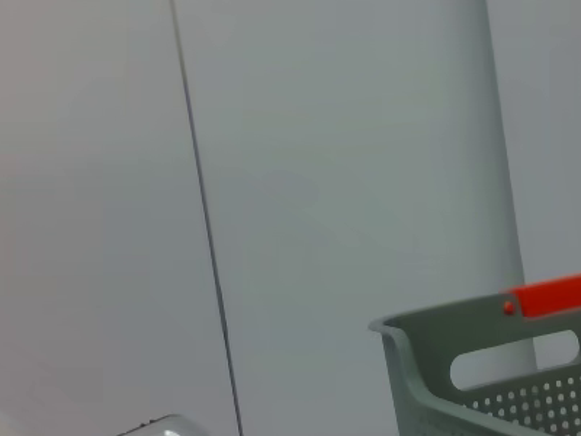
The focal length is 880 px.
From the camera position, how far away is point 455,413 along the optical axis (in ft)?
1.505

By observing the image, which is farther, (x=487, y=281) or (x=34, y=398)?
(x=487, y=281)

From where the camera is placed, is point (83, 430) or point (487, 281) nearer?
point (83, 430)

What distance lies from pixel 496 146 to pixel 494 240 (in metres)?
0.106

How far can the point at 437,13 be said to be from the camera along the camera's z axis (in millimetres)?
950

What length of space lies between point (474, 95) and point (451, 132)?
0.167ft

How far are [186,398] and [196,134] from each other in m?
0.259

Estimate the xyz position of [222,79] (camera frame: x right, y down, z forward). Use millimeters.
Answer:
(-66, -137, 878)

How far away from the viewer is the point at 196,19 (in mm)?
868

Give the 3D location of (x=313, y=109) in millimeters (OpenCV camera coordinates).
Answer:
(23, -112, 908)

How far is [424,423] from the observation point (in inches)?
20.08

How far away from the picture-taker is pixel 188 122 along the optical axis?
0.868 meters

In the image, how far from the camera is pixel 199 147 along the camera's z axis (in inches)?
34.34

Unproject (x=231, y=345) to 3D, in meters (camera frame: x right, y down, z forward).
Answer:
(-0.059, 0.127, 0.883)

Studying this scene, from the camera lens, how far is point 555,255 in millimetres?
901

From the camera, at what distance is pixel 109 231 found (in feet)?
2.776

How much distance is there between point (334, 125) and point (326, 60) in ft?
0.222

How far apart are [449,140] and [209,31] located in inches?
11.17

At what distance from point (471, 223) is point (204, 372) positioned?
0.335 meters

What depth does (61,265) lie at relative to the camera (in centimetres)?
83.2
